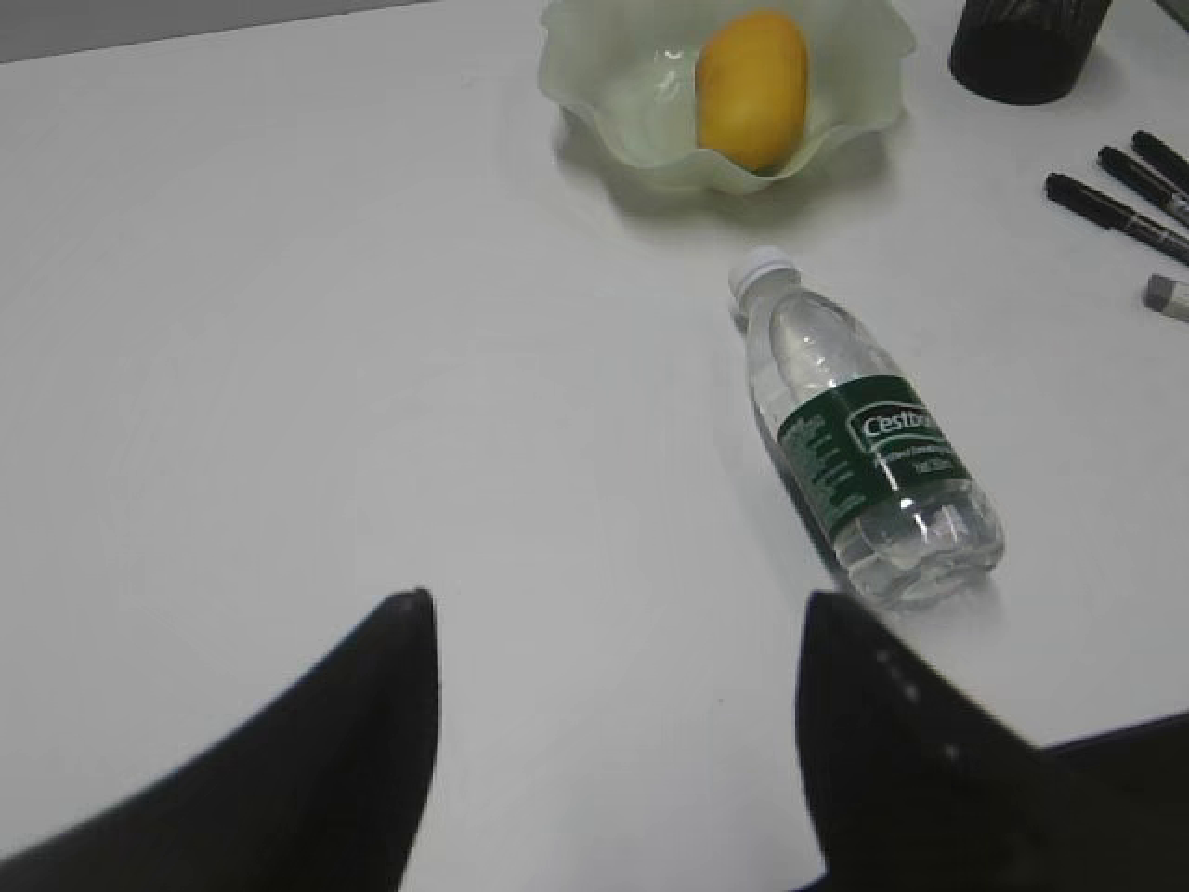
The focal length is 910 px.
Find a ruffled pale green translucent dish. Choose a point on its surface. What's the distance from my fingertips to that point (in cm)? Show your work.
Where the fingertips would meet: at (615, 683), depth ≈ 12.0 cm
Ruffled pale green translucent dish: at (617, 60), depth ≈ 56.8 cm
Ahead = object depth − fingertip depth = 56.8 − 12.0 = 44.8 cm
Right of the fingertips ≈ 1.2 cm
Down from the fingertips ≈ -25.4 cm
Straight-line distance = √(ahead² + right² + down²) = √(44.8² + 1.2² + (-25.4)²) = 51.5 cm
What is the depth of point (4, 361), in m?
0.46
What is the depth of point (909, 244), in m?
0.49
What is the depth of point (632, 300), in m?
0.47
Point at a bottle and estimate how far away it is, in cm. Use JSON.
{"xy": [898, 506], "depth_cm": 33.7}
